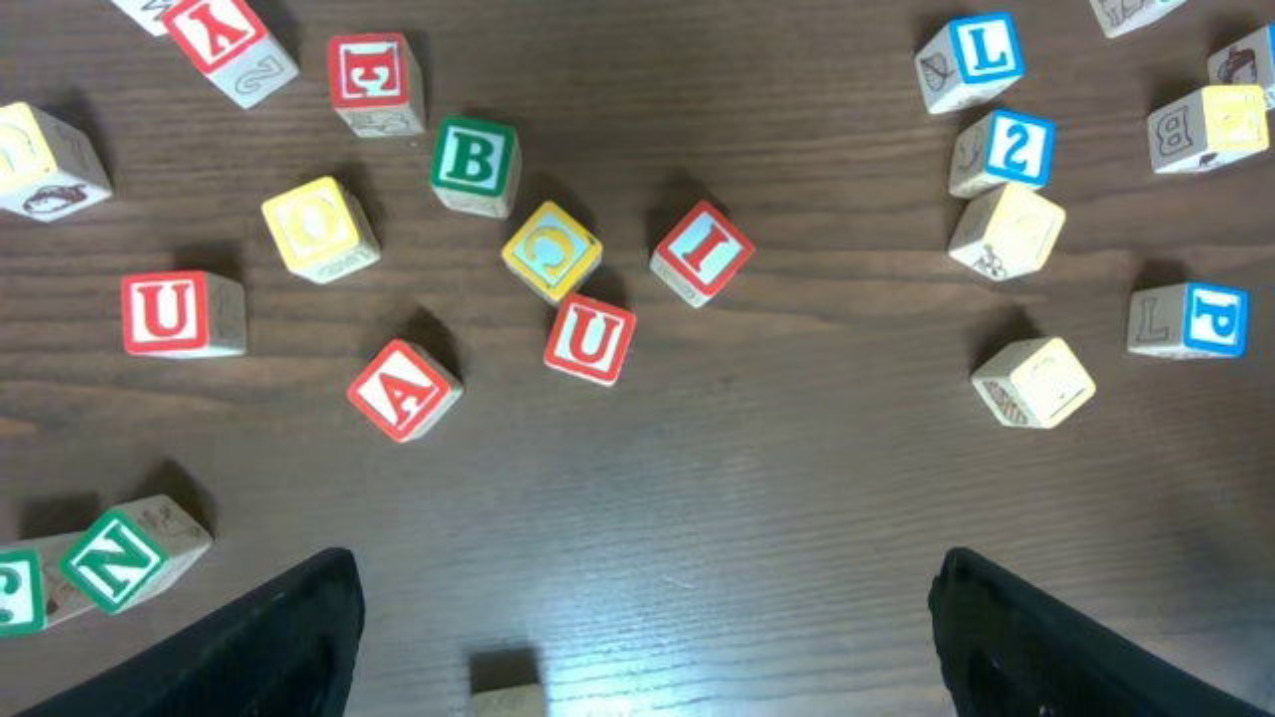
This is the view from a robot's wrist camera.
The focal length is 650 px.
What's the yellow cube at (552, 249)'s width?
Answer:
3.3cm
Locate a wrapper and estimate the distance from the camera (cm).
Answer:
wrapper not found
